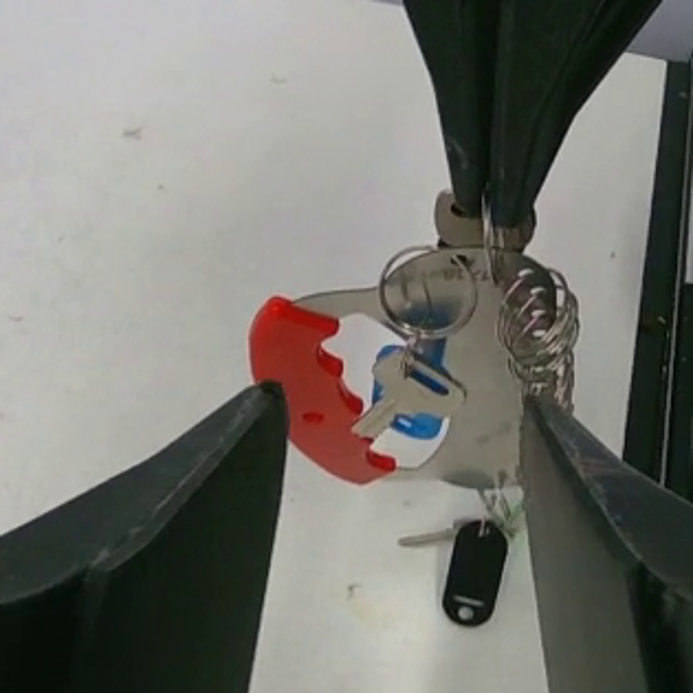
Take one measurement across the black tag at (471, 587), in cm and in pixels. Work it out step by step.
Physical size ≈ 4.5 cm
Endpoints: (463, 625), (486, 522)
Size in pixels = √((486 - 463)² + (625 - 522)²) = 106 px
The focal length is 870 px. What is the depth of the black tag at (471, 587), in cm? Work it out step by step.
Depth = focal length · physical size / size in pixels = 870 · 4.5 / 106 = 36.9 cm
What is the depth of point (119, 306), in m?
0.448
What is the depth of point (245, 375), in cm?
43.0
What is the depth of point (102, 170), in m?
0.506
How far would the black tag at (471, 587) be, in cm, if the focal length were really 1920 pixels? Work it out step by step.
Depth = focal length · physical size / size in pixels = 1920 · 4.5 / 106 = 81.5 cm
